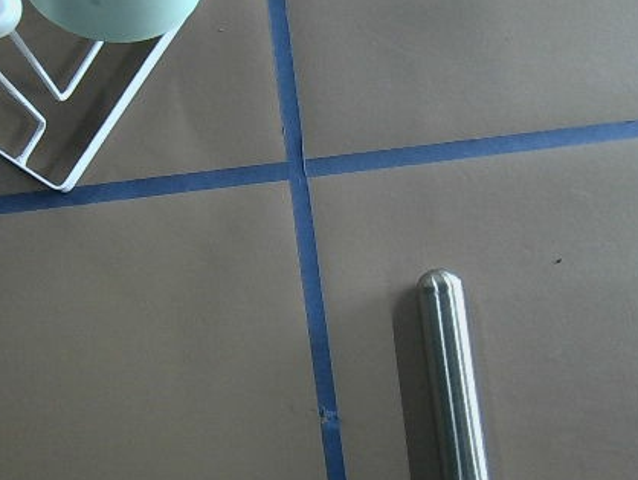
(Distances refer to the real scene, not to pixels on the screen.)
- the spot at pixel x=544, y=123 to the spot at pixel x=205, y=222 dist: 7.6 in.
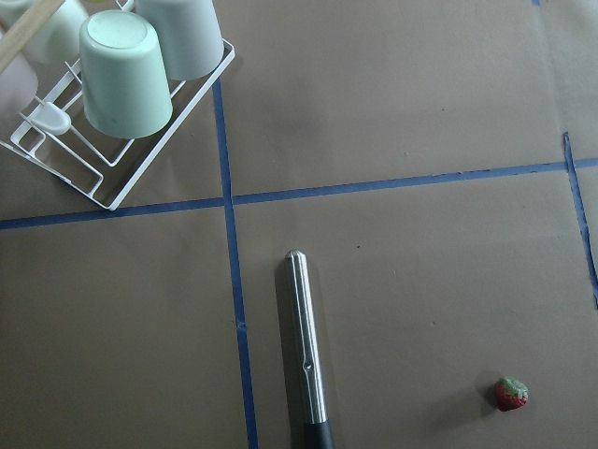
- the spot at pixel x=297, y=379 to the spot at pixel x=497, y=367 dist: 8.5 in.
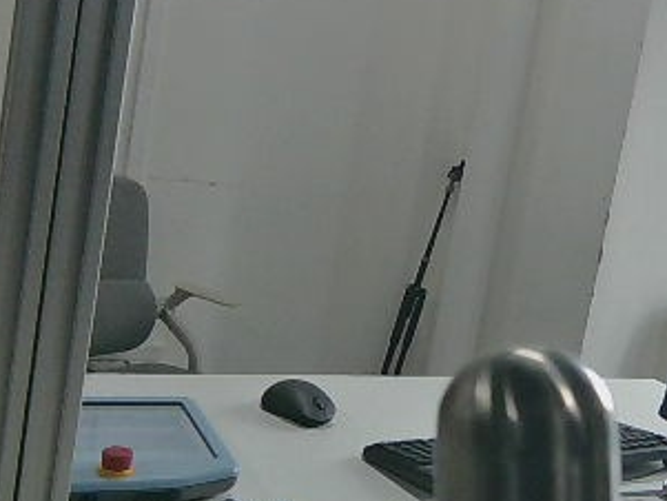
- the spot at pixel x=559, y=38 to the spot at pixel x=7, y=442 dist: 84.9 in.
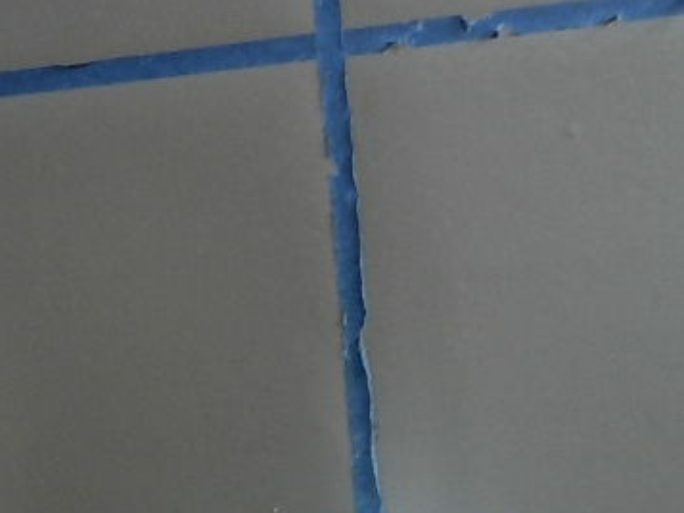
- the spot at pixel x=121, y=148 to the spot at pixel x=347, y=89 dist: 3.3 in.
